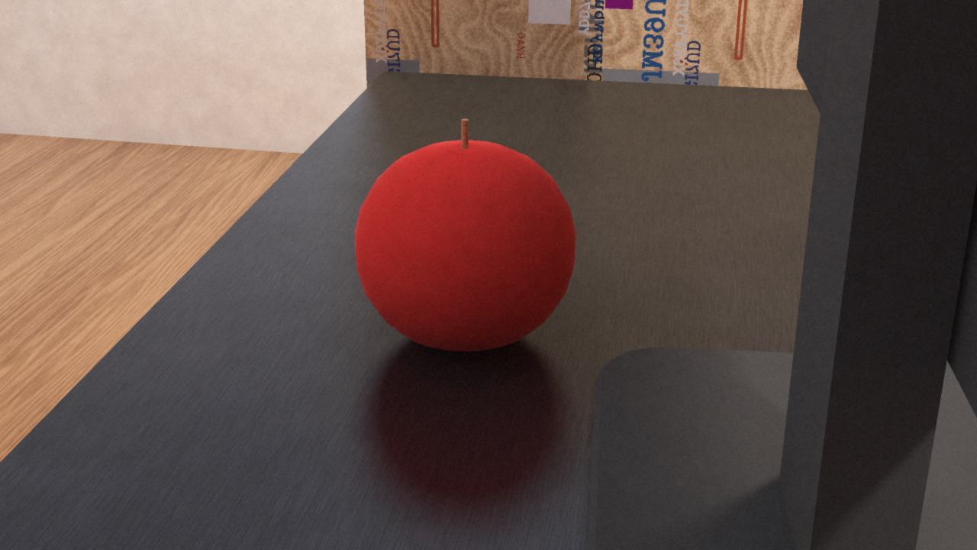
### Could you check if pixel (830,427) is closer to the camera than 100 millimetres? Write 1 for yes and 0 for no.
0

### Which of pixel (606,289) and pixel (920,133) is the camera farther from?
Pixel (606,289) is further away.

### depth of pixel (382,30)
It's roughly 830 millimetres from the lens.

### Please determine how far apart pixel (972,393) and pixel (199,92) are.
It comes to 3325 millimetres.

### Which has the lower depth value, pixel (93,487) or pixel (199,92)?
I'd say pixel (93,487).

